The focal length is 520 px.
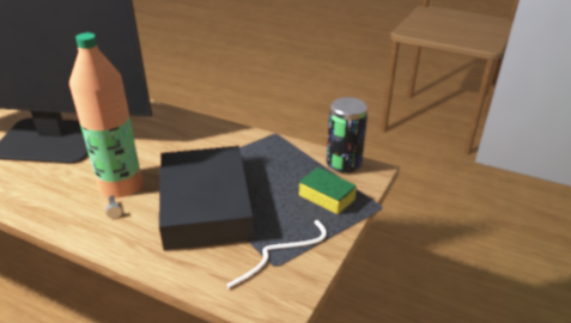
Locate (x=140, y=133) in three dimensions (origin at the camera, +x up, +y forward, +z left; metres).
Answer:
(0.065, 1.226, 0.340)

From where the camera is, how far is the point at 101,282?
1653 millimetres

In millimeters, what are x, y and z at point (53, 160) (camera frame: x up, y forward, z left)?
(1, 1119, 499)

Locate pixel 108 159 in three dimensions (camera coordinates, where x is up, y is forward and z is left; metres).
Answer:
(0.003, 0.974, 0.331)

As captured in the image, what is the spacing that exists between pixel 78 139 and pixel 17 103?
0.14m

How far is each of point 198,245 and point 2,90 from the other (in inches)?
23.05

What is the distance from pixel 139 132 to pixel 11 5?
1.193 feet

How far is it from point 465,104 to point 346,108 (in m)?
1.79

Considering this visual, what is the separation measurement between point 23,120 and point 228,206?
0.66 m

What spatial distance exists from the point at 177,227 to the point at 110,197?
0.646ft

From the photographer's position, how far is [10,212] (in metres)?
0.99

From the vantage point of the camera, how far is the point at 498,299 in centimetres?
160.2

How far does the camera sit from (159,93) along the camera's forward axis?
8.955 ft

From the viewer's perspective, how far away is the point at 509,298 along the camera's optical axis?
5.271 ft

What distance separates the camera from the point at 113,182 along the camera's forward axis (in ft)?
3.29

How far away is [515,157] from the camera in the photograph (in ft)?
6.96

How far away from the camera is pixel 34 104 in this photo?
3.736 feet

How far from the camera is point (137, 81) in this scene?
3.553 ft
